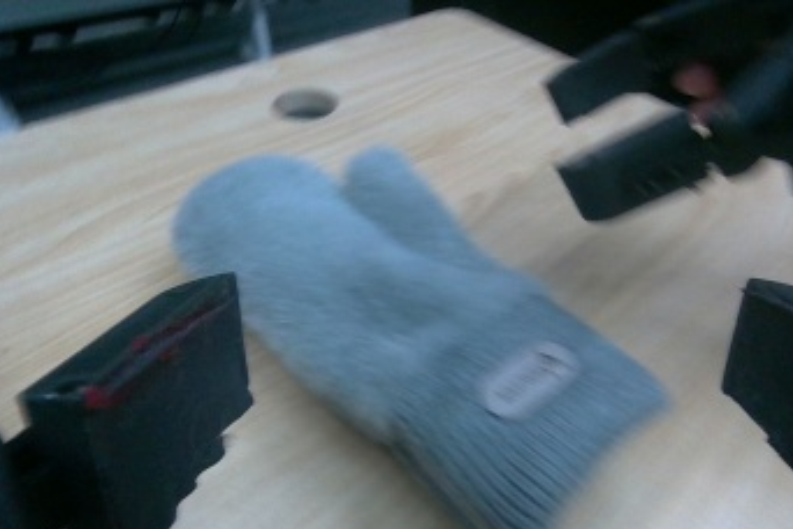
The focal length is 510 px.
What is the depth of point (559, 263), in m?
0.294
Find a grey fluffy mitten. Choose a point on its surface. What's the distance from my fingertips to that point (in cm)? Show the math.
Where the fingertips would meet: at (481, 312), depth: about 11.4 cm
Grey fluffy mitten: at (411, 337), depth: about 19.5 cm
Ahead = object depth - fingertip depth = 19.5 - 11.4 = 8.1 cm
Right of the fingertips: about -2.0 cm
Down from the fingertips: about 1.5 cm
Straight-line distance = sqrt(ahead^2 + right^2 + down^2) = sqrt(8.1^2 + (-2.0)^2 + 1.5^2) = 8.5 cm
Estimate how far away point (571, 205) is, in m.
0.333
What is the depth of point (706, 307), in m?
0.280
